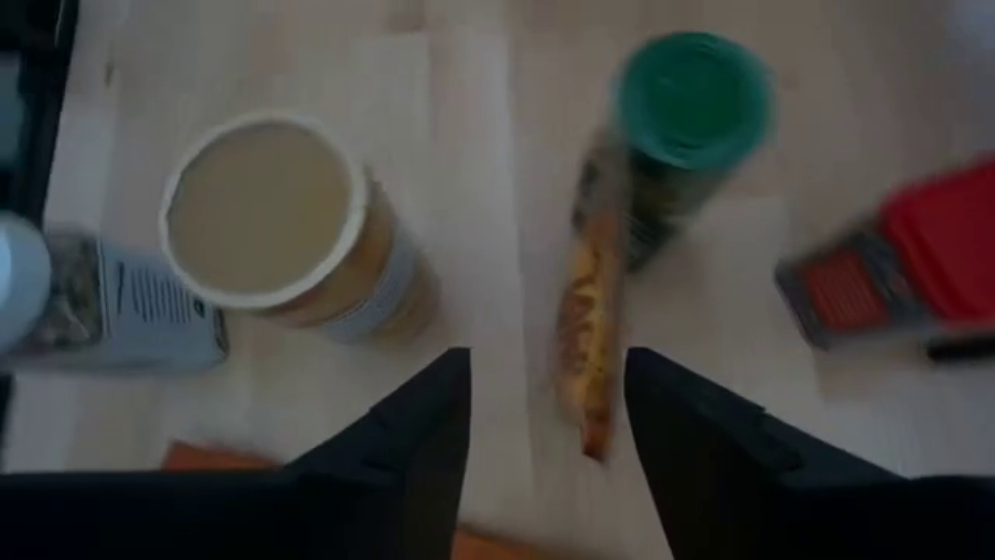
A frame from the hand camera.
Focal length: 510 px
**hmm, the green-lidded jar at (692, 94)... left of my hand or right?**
right

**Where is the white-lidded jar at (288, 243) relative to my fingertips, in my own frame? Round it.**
0.07 metres left, then 0.02 metres up, then 0.03 metres forward

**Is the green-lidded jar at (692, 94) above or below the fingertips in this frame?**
above

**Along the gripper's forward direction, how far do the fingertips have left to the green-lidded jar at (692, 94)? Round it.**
~0.06 metres

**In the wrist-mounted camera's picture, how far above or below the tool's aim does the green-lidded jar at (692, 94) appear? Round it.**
0.06 metres up

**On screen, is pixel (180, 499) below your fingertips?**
yes

